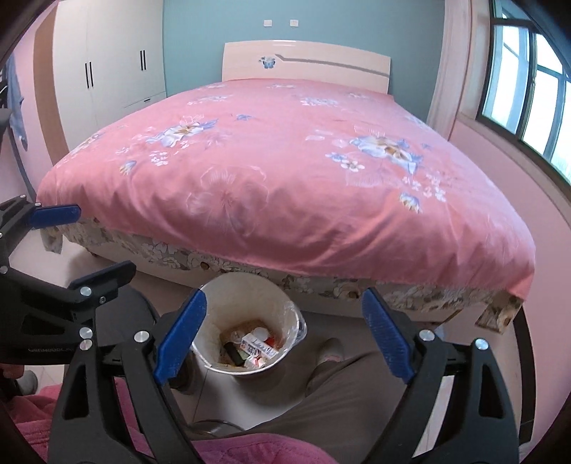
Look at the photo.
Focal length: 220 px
Q: How much farther than the spot at x=373, y=274 is the spot at x=240, y=412 from the camera? In inches, please.
A: 4
Q: How far is the bin @ x=228, y=296 from me, looking through this camera? In inches, please.
A: 22
Q: Please give distance of the bin @ x=228, y=296 from the spot at x=127, y=86. In inches, please.
A: 99
Q: What is the depth separation between the spot at x=441, y=138 and the spot at x=127, y=86, the farther of the two? In inches, please.
A: 29
